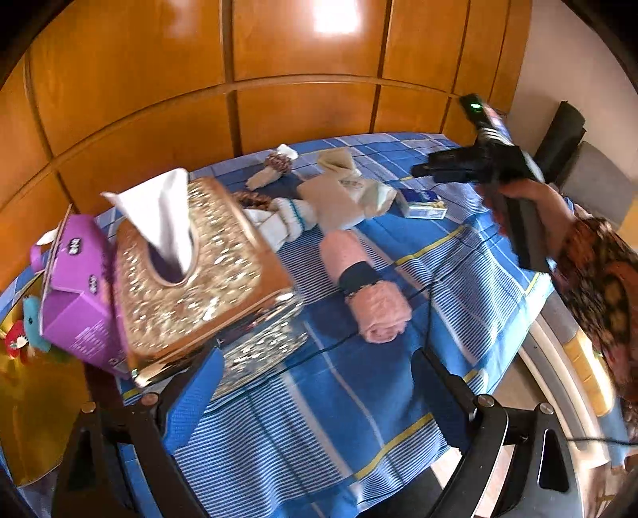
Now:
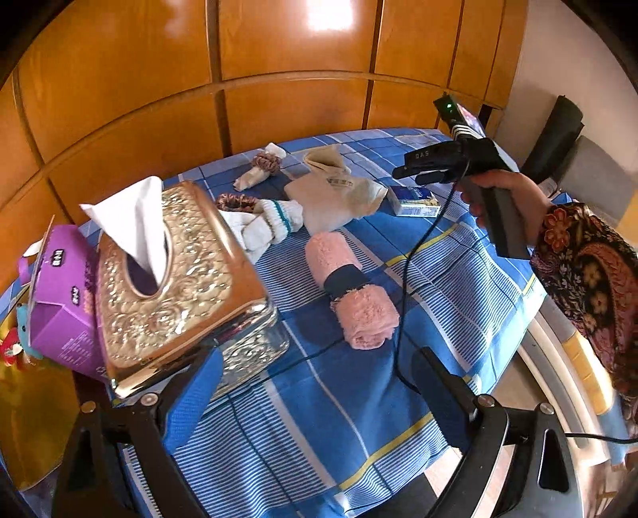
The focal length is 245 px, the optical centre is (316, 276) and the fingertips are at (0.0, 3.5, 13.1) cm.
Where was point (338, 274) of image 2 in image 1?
[352, 271]
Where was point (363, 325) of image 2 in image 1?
[378, 319]
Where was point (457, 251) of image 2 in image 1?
[463, 252]
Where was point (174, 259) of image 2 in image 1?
[200, 249]
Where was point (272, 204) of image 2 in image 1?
[287, 202]
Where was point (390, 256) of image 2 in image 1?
[400, 256]
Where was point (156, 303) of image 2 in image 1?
[182, 291]
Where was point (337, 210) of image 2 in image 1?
[349, 210]
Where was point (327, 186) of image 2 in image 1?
[339, 187]
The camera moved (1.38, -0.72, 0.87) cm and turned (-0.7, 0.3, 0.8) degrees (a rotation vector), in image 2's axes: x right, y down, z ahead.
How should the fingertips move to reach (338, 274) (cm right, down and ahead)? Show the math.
In image 1: (352, 271)
Lens distortion: small
Without the rotation = (352, 271) rotated by (0.7, -0.3, -0.8) degrees = (351, 268)
Shift in x = 351 - 338 = 13 px
Pixels from centre = 351 - 316 = 35 px
Depth = (focal length * move right - pixels from centre * move ahead) / shift = (245 * 1.38 - 35 * 0.87) / 13 = (338.1 - 30.45) / 13 = 307.65 / 13 = 23.7 cm
Right of the camera = (x - centre x) * depth / focal length = (338 - 316) * 23.7 / 245 = 2.1 cm
Down from the camera = (y - centre y) * depth / focal length = (274 - 276) * 23.7 / 245 = -0.2 cm
Offset = (right, down, depth) - fingertips = (2.1, -0.2, 23.7) - (0.0, 3.5, 13.1) = (2.1, -3.7, 10.6) cm
Would the fingertips close on that exact spot? no
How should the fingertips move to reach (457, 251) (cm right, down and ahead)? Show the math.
In image 1: (463, 252)
Lens distortion: too large to triangulate
Depth: about 30.1 cm
Right of the camera: about 19.7 cm
Down from the camera: about -3.5 cm
Offset = (right, down, depth) - fingertips = (19.7, -3.5, 30.1) - (0.0, 3.5, 13.1) = (19.7, -7.0, 17.0) cm
Would the fingertips close on that exact spot? no
